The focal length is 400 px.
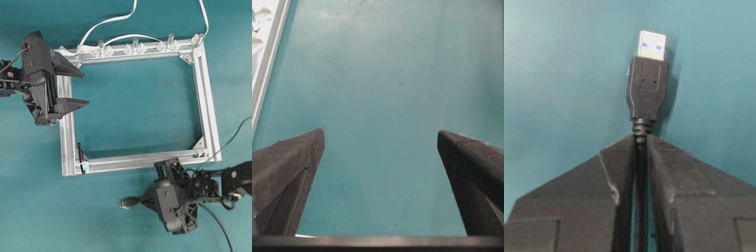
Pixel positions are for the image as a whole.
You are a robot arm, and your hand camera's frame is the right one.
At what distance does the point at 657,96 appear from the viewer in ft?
0.54

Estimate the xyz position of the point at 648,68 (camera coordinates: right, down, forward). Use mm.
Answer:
(8, -24, 165)

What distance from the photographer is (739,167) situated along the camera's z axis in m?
0.16

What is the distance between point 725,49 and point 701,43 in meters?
0.01

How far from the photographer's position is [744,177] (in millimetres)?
159

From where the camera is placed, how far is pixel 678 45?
0.17 metres

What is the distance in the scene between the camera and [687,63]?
6.62 inches

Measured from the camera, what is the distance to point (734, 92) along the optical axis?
16.6 centimetres

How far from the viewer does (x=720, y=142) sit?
0.529 ft

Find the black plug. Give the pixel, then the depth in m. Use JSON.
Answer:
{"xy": [648, 86], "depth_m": 0.163}

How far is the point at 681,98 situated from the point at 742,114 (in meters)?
0.03

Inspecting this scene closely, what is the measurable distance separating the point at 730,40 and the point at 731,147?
4.7cm

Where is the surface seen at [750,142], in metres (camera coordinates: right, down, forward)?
(0.049, 0.007, 0.162)

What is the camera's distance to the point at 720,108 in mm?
165
